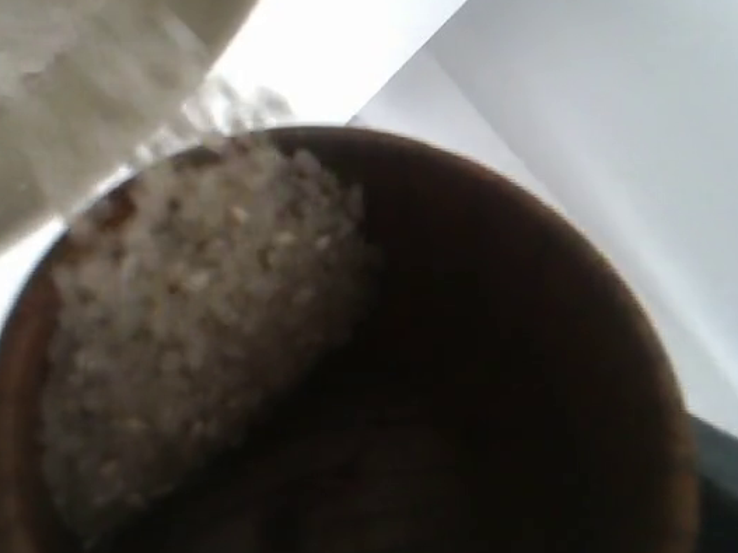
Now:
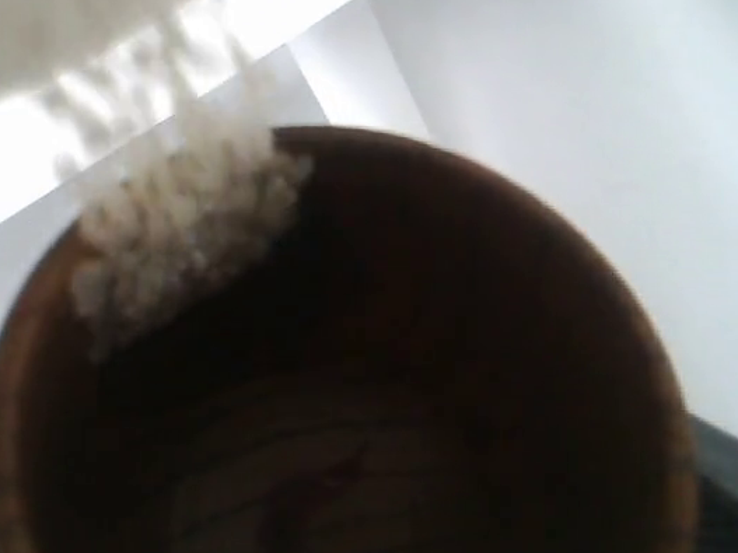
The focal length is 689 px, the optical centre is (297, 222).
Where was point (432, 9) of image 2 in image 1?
[500, 43]
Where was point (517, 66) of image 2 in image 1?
[607, 76]
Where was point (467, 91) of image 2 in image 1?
[558, 114]
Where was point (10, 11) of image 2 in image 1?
[27, 139]
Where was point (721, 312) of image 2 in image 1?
out of view
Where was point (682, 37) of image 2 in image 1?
out of view
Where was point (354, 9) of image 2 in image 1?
[421, 63]
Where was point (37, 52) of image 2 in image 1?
[60, 172]
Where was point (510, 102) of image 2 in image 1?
[609, 115]
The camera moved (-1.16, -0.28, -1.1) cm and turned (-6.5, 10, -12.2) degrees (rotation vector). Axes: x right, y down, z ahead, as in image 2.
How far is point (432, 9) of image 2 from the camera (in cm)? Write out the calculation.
Same point in image 1: (500, 43)
Lens distortion: small
Without the rotation = (500, 43) rotated by (6.5, -10, 12.2) degrees = (420, 1)
Shift in x = 420 − 432 = -12 px
Pixels from centre = 420 − 297 = 123 px
Depth = (focal length × move right − pixels from centre × move ahead) / shift = (689 × (-1.16) − 123 × (-1.1)) / (-12) = (-799.24 − (-135.3)) / (-12) = -663.94 / (-12) = 55.3 cm
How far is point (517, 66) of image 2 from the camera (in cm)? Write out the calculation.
Same point in image 1: (607, 76)
Lens distortion: small
Without the rotation = (607, 76) rotated by (6.5, -10, 12.2) degrees = (508, 59)
Shift in x = 508 − 517 = -9 px, too small to triangulate
Depth by eye ≈ 55.0 cm
